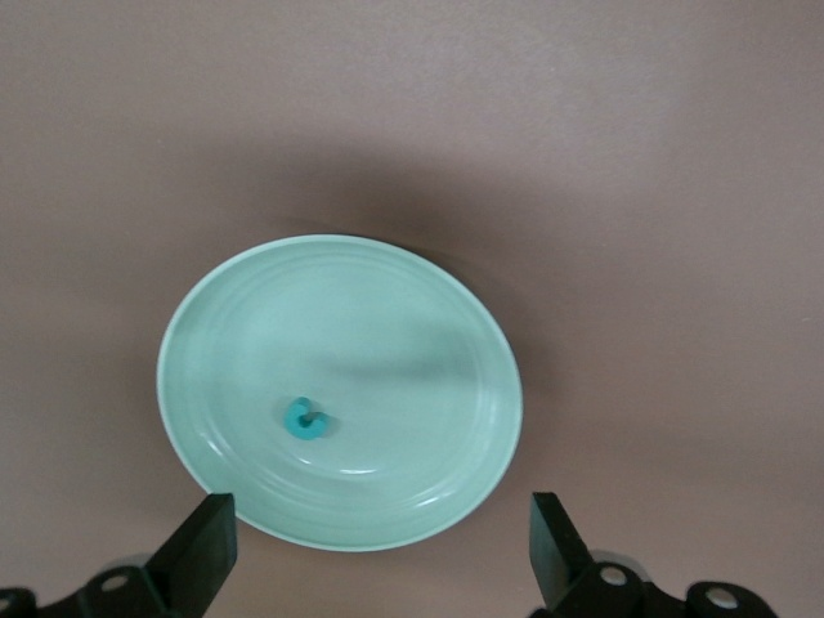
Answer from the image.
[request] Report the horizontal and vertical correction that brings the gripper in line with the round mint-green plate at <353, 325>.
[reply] Left 2.4 cm, up 4.7 cm.
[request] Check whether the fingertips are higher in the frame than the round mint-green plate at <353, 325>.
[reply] No.
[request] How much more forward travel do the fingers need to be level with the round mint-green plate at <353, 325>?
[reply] 11.5 cm.
